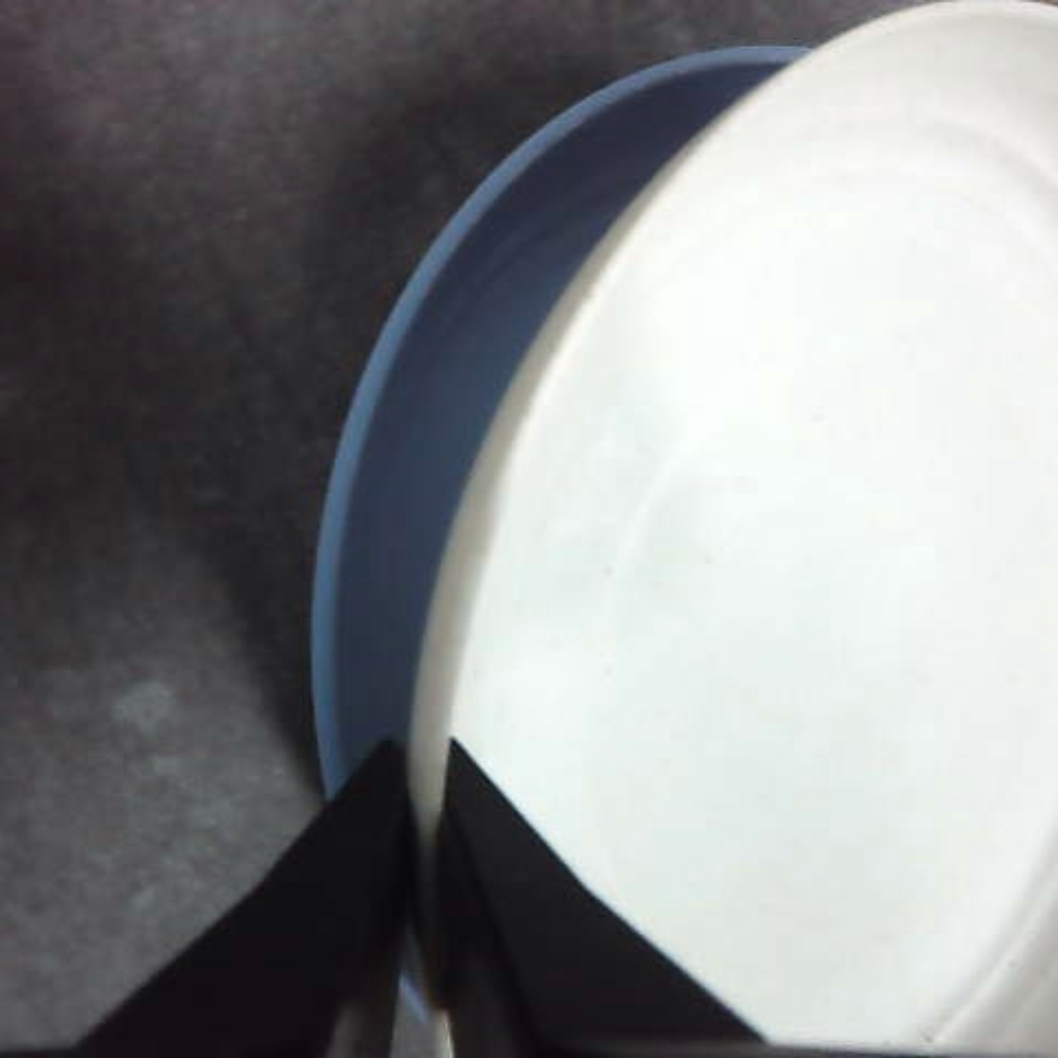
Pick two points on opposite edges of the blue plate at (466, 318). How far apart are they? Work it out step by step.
Physical size ≈ 13.0 cm
Edge pixels: (313, 671), (666, 62)
Size in the image = sqrt((666 - 313)^2 + (671 - 62)^2) = 704 px
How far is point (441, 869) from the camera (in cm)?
10.1
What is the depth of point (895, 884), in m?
0.173
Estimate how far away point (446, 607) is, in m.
0.108
